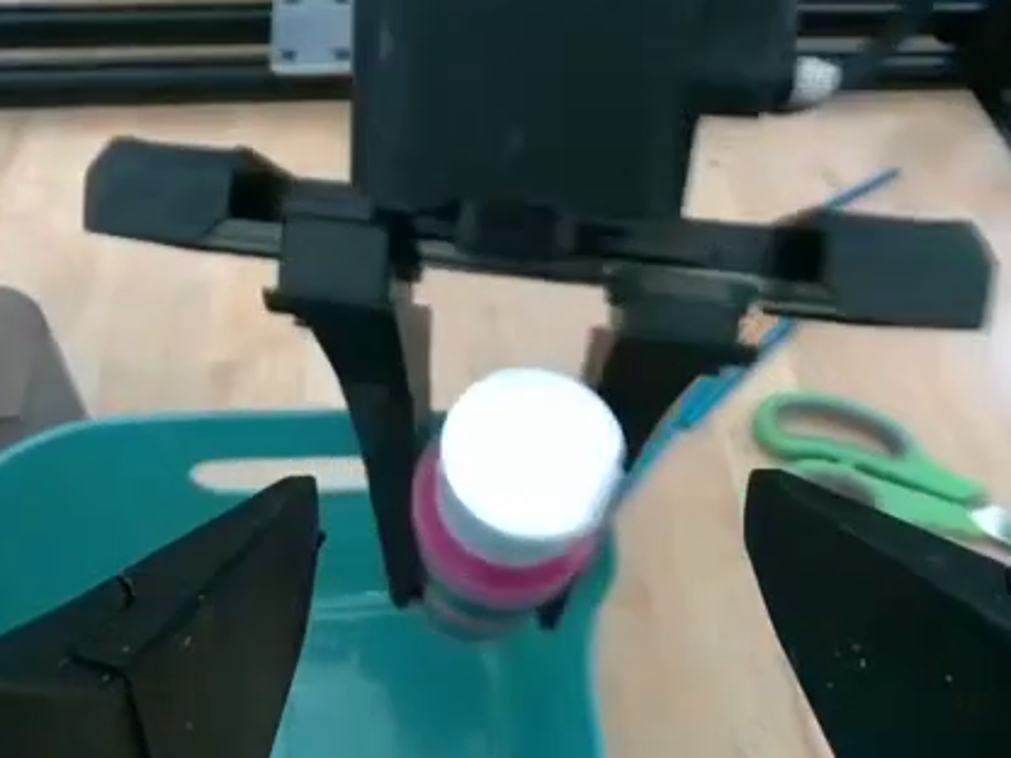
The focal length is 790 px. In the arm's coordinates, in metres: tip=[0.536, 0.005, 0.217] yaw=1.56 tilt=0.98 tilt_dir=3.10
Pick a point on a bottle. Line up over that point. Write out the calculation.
Bottle: at (509, 499)
Going straight down, the gripper lands at: (520, 520)
Offset right in the picture ≈ -0.002 m
Offset up in the picture ≈ 0.004 m
Picture right, in the arm's axes = (cos(yaw), sin(yaw)) = (cos(1.56), sin(1.56)) = (0.011, 1.000)
Picture up, in the arm's axes = (-sin(yaw), cos(yaw)) = (-1.000, 0.011)
Move = offset right * picture right + offset up * picture up = -0.002 * (0.011, 1.000) + 0.004 * (-1.000, 0.011) = (-0.004, -0.002) m
New position = tip + move = (0.536, 0.005) + (-0.004, -0.002) = (0.532, 0.003) m
Length of the move = sqrt((-0.004)^2 + (-0.002)^2) = 0.004 m
Lined up to begin with (within 0.02 m)? 0.004 < 0.02, so yes
